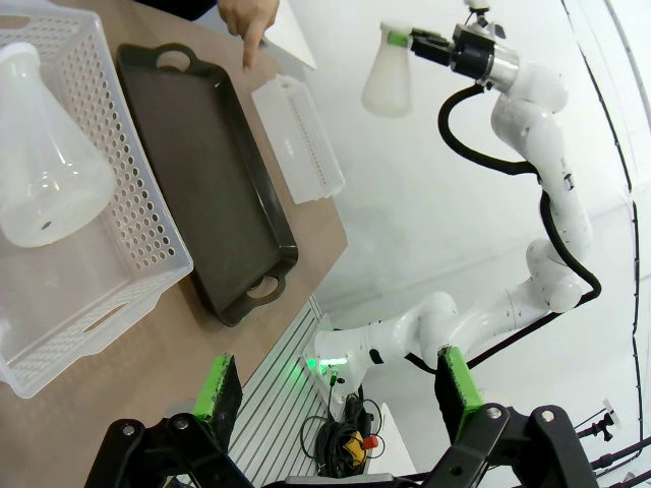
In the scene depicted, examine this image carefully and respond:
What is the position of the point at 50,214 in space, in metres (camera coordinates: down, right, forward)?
(-0.025, -0.196, 0.211)

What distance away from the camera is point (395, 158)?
1.65m

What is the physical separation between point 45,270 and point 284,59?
1326 mm

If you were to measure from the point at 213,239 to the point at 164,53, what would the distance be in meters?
0.30

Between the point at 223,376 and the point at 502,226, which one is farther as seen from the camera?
the point at 502,226

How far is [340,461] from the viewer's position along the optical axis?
2.892ft

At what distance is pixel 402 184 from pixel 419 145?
20.3cm

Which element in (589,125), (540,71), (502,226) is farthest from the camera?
(502,226)

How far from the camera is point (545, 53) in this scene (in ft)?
4.07

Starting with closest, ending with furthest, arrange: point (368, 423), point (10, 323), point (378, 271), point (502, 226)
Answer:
point (10, 323)
point (368, 423)
point (502, 226)
point (378, 271)

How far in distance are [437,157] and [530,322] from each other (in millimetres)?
974

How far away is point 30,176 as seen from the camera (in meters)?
0.19

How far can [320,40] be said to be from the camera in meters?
1.46

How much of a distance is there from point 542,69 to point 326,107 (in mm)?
1229

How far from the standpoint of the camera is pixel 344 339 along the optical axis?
3.297 feet

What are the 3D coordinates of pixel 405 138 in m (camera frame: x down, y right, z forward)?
(-0.499, 0.364, 1.595)

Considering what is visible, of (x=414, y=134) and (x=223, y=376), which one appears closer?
(x=223, y=376)

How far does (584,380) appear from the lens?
1.73m

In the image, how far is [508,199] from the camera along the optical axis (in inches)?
62.48

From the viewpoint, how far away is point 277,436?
2.396 ft

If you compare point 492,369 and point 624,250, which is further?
point 492,369

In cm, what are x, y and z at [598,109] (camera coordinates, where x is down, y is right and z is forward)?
(-63.0, 123.5, 125.1)

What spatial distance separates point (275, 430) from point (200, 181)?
1.803ft
